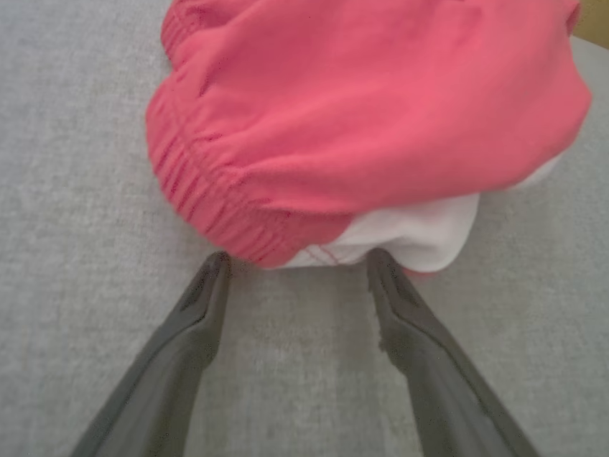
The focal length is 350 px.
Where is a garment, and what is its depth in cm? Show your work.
Pixel: (372, 90)
Opposite edges: (146, 112), (586, 112)
Size in pixels = 586 − 146 = 440 px
Real size ≈ 12.4 cm
Depth = focal length × real size ÷ size in pixels = 350 × 12.4 ÷ 440 = 9.9 cm
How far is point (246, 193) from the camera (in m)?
0.082
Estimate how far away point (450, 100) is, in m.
0.087
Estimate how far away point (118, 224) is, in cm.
10.3
